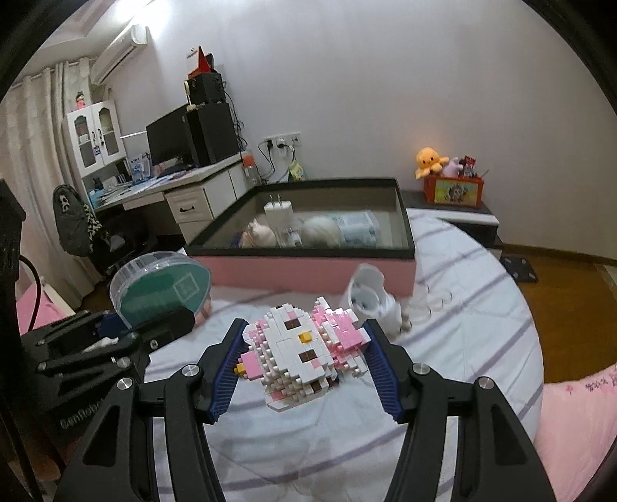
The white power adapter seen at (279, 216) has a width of 4.1 cm.
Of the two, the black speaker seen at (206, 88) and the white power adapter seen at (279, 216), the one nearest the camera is the white power adapter.
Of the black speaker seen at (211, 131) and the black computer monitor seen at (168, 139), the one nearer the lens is the black speaker.
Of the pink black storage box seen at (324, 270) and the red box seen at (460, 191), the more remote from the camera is the red box.
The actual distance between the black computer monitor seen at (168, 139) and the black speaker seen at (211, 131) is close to 51.8 cm.
